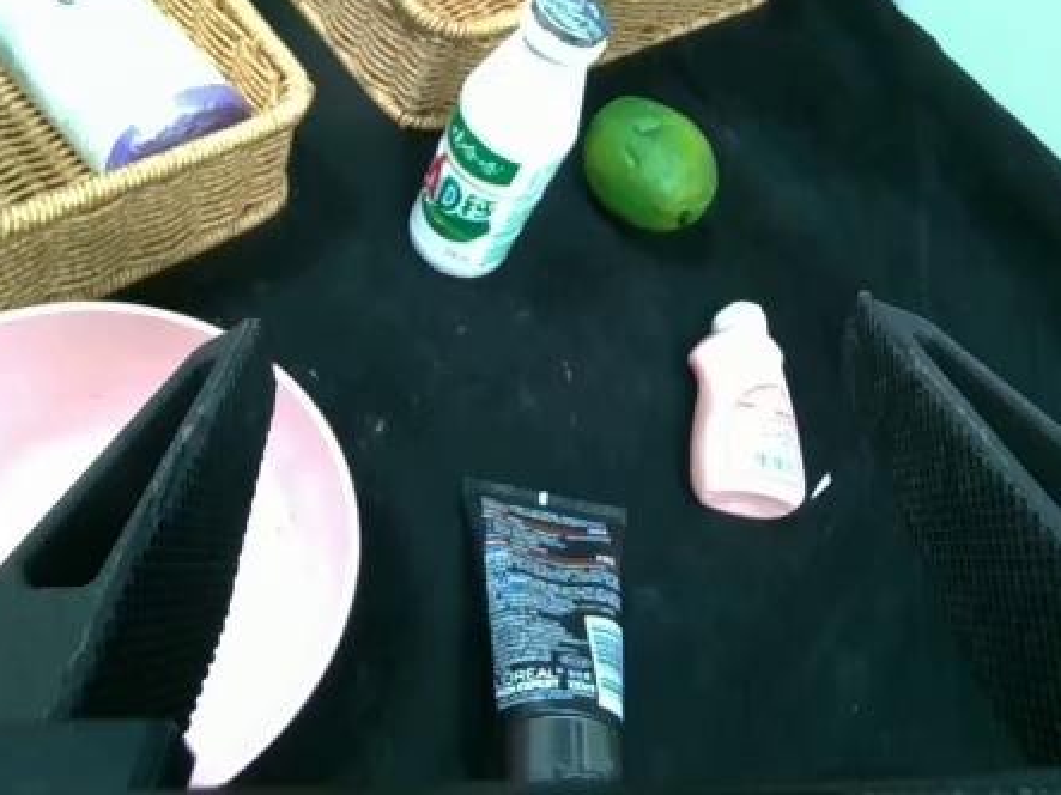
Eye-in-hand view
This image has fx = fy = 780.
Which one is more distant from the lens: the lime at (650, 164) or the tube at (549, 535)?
lime
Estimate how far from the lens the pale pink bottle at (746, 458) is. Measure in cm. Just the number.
35.4
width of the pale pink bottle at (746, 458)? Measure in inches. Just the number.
1.8
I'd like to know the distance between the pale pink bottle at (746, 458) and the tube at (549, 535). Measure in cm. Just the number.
10.2
